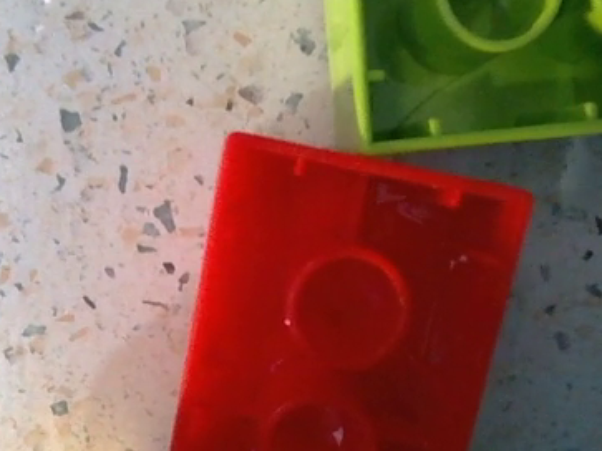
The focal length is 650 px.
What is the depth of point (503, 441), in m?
0.09
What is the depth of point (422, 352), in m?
0.07
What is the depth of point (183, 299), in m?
0.09
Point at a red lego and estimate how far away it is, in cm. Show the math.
Location: (357, 281)
Endpoints: (183, 391), (467, 446)
Apparent size = √((467 - 183)² + (446 - 391)²) = 289 px
Actual size ≈ 3.0 cm
Distance from the camera = focal length × actual size / apparent size = 650 × 3.0 / 289 = 6.7 cm
